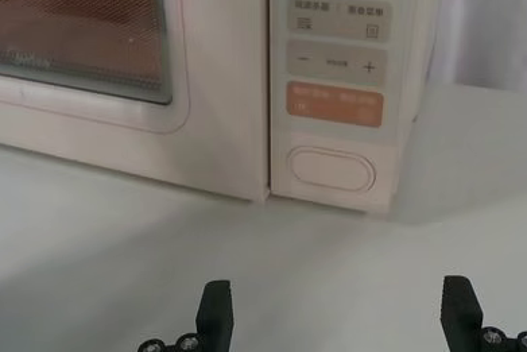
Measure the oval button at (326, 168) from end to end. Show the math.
True span ≈ 5.6 cm
Endpoints: (289, 162), (375, 177)
Span in pixels = √((375 − 289)² + (177 − 162)²) = 87 px
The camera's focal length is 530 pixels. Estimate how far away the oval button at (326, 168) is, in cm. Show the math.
Depth = focal length × true span ÷ span in pixels = 530 × 5.6 ÷ 87 = 34.1 cm
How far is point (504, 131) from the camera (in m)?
0.478
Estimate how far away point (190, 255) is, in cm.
32.7
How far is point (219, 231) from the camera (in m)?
0.348
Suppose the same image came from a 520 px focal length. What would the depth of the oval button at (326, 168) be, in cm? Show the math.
Depth = focal length × true span ÷ span in pixels = 520 × 5.6 ÷ 87 = 33.5 cm
